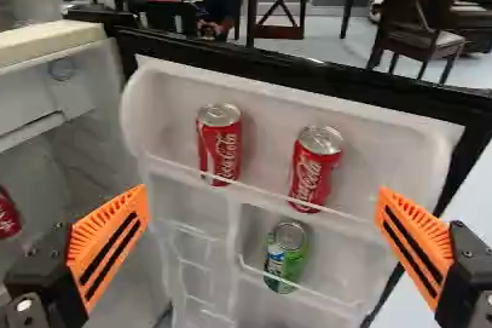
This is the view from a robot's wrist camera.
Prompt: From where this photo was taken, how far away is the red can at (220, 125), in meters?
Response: I'd say 0.339 m.

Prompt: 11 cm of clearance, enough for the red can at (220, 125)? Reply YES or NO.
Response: YES

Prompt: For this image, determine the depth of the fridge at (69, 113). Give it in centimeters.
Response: The camera is 47.6 cm from the fridge at (69, 113).

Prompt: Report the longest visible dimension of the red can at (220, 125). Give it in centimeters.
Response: About 9.2 cm.

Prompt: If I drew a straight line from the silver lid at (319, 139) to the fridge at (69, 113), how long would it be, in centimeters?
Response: 41.6 cm

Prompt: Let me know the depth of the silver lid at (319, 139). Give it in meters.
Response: I'd say 0.321 m.

